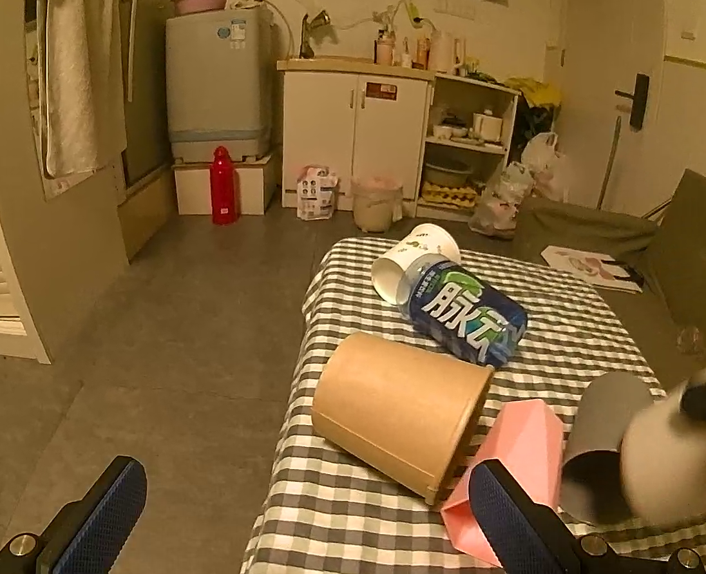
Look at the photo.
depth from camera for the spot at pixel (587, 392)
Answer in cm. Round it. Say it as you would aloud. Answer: Twenty-five centimetres.
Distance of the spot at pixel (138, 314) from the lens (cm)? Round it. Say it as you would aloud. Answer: One hundred nineteen centimetres.
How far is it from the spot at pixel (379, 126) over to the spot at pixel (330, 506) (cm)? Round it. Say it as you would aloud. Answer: One hundred ninety-four centimetres.
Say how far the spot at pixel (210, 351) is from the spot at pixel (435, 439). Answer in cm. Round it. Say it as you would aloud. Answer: One hundred centimetres.
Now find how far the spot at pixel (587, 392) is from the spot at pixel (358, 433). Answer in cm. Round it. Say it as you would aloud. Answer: Eighteen centimetres.
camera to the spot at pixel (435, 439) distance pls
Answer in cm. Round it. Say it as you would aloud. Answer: Eighteen centimetres.
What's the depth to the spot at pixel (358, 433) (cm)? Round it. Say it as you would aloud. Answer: Twenty-one centimetres.
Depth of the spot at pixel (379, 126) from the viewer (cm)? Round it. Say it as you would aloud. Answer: One hundred eighty-nine centimetres.
